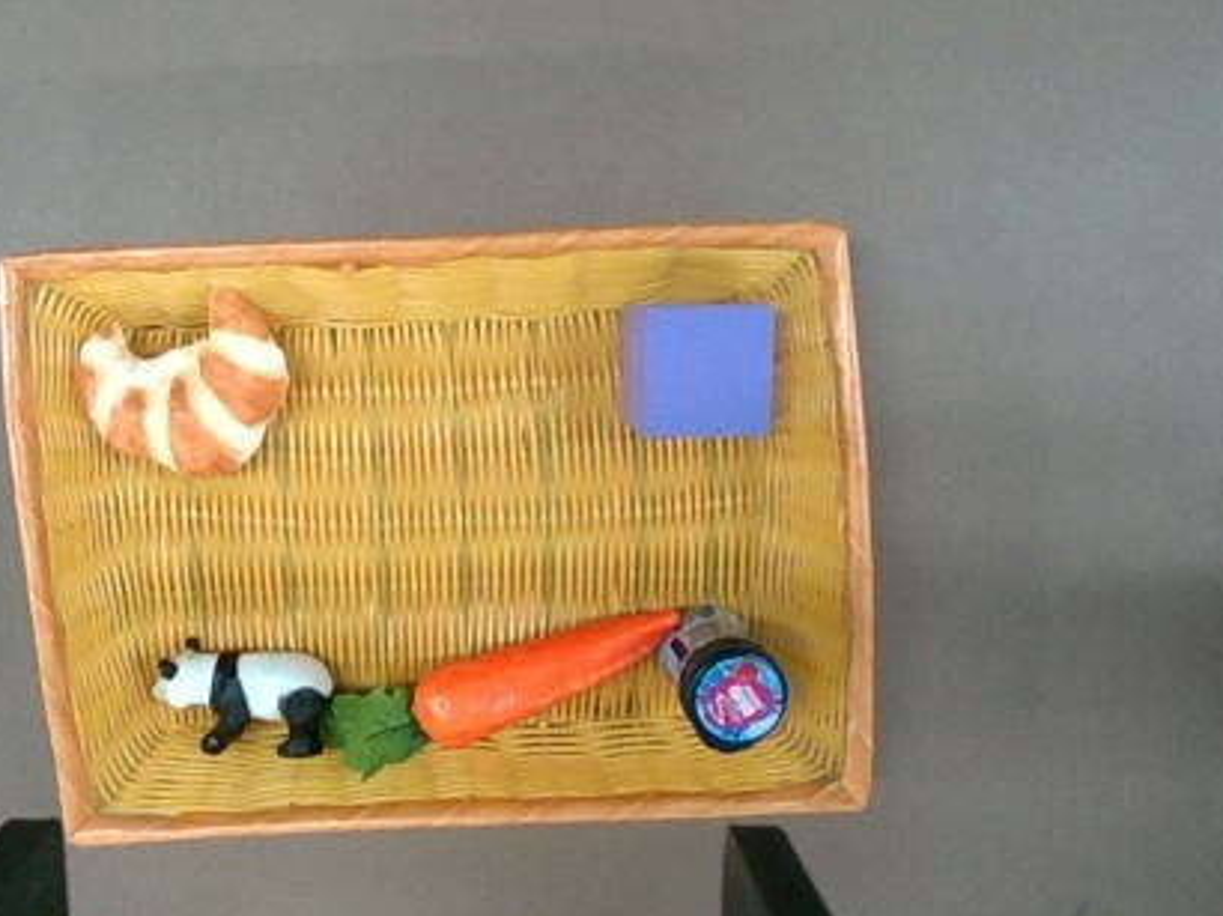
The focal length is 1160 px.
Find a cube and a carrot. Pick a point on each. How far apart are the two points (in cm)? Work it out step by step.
Cube: pixel (699, 359), depth ≈ 53.5 cm
Carrot: pixel (499, 687), depth ≈ 58.4 cm
Difference in the image plane ≈ 18.5 cm
Depth difference = 58.4 - 53.5 = 4.9 cm
Total distance = √(difference in the image plane² + depth difference²) = √(18.5² + 4.9²) = 19.1 cm
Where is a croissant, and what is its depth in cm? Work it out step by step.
Pixel: (189, 410)
Edge pixels: (96, 423), (283, 361)
Apparent span = √((283 - 96)² + (423 - 361)²) = 197 px
True span ≈ 9.6 cm
Depth = focal length × true span / apparent span = 1160 × 9.6 / 197 = 56.5 cm
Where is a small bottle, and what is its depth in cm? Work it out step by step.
Pixel: (732, 684)
Edge pixels: (681, 696), (767, 653)
Apparent span = √((767 - 681)² + (696 - 653)²) = 96 px
True span ≈ 4.4 cm
Depth = focal length × true span / apparent span = 1160 × 4.4 / 96 = 53.2 cm
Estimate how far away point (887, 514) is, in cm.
61.3
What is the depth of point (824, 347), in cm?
55.1
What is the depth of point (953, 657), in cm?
62.2
